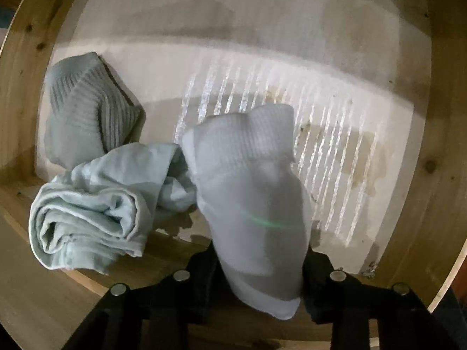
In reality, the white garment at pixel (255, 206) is 44 millimetres wide.
